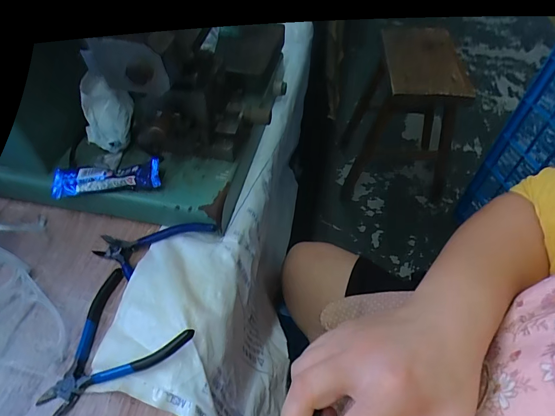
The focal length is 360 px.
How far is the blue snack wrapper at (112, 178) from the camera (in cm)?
36.9
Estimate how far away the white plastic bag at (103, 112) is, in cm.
37.8
